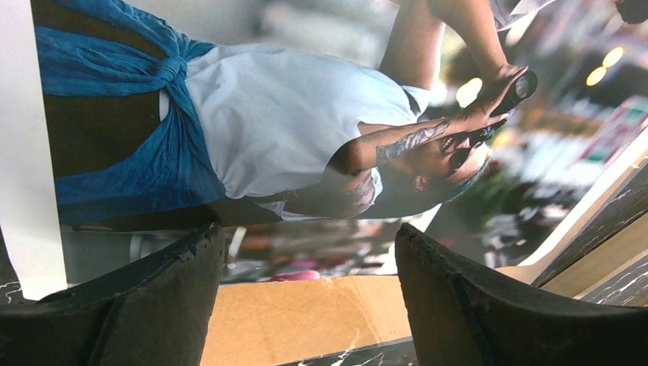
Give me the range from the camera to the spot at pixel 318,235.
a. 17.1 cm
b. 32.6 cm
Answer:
a
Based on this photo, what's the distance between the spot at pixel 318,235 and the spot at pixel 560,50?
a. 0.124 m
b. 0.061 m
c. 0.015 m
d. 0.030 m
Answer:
a
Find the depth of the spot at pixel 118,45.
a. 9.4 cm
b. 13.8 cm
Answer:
a
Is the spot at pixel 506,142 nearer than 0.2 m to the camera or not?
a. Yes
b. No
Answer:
a
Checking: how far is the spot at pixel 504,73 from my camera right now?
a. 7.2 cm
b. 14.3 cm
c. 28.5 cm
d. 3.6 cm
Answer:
b
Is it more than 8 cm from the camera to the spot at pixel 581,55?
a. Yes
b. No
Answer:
a
